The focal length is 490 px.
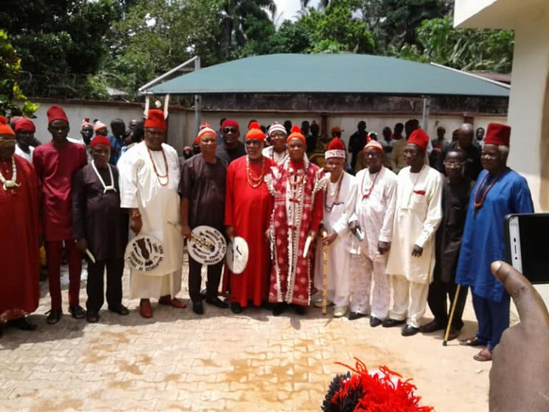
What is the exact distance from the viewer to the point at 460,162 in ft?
14.3

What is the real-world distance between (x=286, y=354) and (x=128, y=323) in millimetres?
1702

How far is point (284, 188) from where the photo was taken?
5047mm

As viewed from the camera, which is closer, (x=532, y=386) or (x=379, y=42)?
(x=532, y=386)

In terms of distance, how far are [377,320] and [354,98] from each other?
12522 mm

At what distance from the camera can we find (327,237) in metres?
5.09

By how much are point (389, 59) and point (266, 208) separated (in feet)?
19.0

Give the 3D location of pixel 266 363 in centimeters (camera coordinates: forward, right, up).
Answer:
(414, -7, -133)

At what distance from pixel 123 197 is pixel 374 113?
37.0 ft

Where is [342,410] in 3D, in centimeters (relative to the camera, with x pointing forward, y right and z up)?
(222, 31, -93)

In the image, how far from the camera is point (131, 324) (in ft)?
16.2

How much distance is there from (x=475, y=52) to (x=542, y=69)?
18824 mm

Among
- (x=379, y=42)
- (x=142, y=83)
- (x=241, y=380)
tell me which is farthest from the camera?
(x=379, y=42)

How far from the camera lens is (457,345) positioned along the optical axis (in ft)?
14.9

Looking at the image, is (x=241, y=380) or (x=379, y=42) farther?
(x=379, y=42)

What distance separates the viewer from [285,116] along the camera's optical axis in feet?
48.1

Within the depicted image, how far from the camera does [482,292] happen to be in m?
4.07

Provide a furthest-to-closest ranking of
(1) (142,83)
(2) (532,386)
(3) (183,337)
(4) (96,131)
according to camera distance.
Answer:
(1) (142,83)
(4) (96,131)
(3) (183,337)
(2) (532,386)

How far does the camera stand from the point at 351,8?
117ft

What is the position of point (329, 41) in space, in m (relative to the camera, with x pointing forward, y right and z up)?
(27.17, 3.08, 9.11)

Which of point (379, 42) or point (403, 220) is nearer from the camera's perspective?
point (403, 220)

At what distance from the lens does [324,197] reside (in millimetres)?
5211

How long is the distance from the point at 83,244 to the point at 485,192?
11.9 feet
